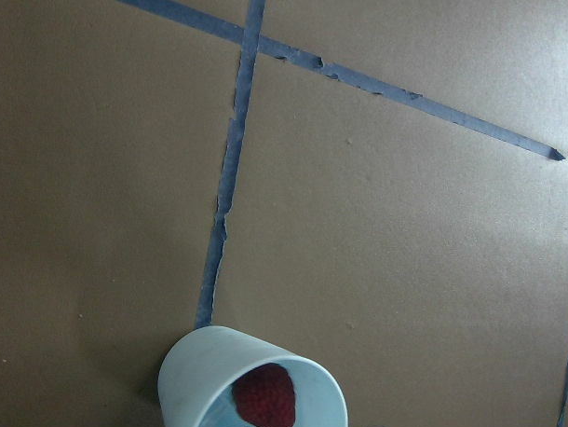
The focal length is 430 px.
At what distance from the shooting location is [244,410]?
219 mm

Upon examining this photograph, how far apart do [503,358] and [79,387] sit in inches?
13.51

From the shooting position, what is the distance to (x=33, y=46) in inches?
7.84

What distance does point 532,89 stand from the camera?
0.378 m

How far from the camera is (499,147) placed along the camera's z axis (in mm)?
362

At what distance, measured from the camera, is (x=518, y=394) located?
397mm

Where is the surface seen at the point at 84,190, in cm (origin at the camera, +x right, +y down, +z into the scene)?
(-9.9, -1.1, 21.3)

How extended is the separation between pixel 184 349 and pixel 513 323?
307 millimetres

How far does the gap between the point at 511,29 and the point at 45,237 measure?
14.80 inches

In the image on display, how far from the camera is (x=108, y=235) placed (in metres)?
0.220

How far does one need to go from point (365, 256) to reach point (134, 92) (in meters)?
0.180

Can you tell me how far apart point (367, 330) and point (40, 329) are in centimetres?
20.4

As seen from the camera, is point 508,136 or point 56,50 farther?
point 508,136

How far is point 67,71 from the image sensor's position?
206 mm

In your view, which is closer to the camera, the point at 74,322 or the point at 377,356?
the point at 74,322

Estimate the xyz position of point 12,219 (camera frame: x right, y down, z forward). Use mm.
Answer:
(-126, 3, 200)

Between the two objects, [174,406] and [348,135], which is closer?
[174,406]

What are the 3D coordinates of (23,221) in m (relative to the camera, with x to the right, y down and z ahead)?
(-0.122, 0.004, 0.202)

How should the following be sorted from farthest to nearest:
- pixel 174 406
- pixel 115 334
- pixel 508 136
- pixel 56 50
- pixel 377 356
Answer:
pixel 508 136, pixel 377 356, pixel 115 334, pixel 56 50, pixel 174 406

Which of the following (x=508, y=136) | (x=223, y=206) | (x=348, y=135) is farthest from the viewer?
(x=508, y=136)

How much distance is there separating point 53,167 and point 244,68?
11.5 cm

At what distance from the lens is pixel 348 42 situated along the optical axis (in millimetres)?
283

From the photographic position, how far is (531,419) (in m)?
0.410
